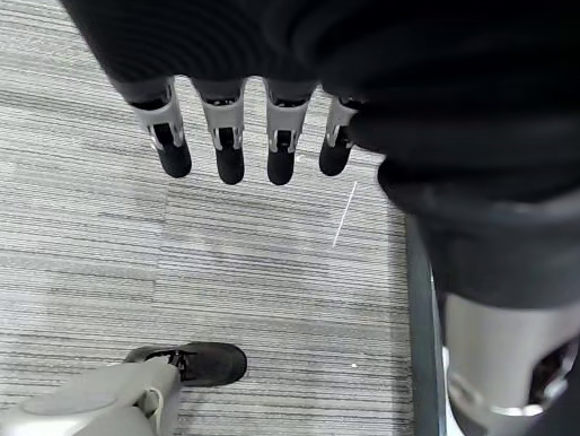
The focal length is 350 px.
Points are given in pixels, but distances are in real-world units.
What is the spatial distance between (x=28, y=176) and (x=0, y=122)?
0.112m

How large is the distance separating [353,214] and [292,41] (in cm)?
65.4

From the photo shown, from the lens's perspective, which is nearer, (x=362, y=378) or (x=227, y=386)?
(x=227, y=386)

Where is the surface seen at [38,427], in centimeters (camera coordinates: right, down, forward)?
(-14.5, 12.1, 18.8)

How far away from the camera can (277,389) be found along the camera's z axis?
55.9cm

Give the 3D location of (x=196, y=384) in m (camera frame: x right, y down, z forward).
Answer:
(-0.147, 0.263, 0.529)

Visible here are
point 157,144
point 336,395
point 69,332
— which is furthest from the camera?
point 336,395

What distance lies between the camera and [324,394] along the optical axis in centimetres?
57.3

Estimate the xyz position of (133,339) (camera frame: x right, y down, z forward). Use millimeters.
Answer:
(-250, 194, 539)

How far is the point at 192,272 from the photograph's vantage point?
593 millimetres

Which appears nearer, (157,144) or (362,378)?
(157,144)

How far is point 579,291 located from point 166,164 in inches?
7.63

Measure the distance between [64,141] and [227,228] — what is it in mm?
317

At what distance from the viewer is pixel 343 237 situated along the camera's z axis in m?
0.677

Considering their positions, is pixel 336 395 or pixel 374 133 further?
pixel 336 395

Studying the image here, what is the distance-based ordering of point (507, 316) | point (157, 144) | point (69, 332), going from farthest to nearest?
point (69, 332) > point (157, 144) > point (507, 316)

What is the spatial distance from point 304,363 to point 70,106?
613 millimetres

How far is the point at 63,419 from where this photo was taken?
19.5 cm

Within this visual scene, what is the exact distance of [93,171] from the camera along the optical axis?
2.018ft

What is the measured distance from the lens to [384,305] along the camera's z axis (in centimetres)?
65.0

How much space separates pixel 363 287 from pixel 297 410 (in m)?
0.246

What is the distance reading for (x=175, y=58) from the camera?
0.225ft

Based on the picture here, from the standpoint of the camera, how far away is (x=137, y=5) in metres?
0.055
